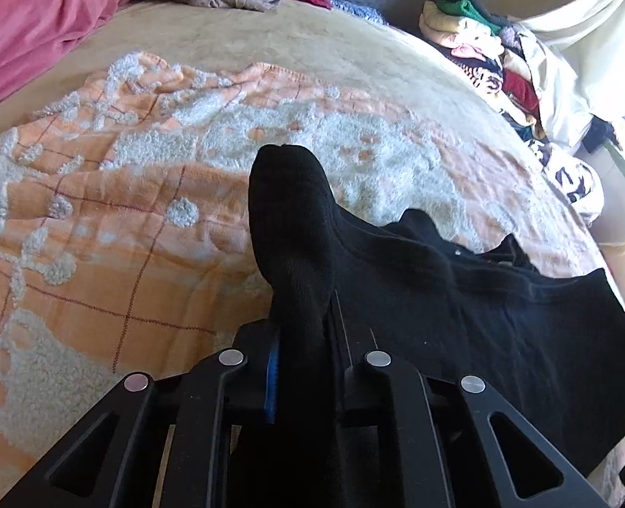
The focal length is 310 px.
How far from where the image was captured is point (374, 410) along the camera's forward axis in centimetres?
6.8

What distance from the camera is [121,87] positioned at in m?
0.223

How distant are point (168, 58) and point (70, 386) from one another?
0.425 meters

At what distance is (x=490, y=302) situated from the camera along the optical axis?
0.679 ft

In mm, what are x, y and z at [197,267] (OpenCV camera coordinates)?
(-66, 9, 168)

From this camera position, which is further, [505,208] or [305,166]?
[505,208]

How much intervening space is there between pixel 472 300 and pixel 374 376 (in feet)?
0.528

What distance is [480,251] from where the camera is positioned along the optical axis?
0.898 feet

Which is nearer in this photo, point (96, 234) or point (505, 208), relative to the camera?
point (96, 234)

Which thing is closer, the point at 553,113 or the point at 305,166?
the point at 305,166

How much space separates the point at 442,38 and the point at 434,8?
294 mm

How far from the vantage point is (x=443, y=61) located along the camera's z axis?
1.021m

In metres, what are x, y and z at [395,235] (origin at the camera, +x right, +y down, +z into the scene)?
(0.059, -0.013, 0.213)

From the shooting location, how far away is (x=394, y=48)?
0.837m

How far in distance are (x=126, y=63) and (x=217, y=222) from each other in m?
0.235

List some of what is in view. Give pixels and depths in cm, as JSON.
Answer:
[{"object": "black garment", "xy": [476, 306], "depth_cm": 19.8}]

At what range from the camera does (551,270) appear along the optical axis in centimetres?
30.8

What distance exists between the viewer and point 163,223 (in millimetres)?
175
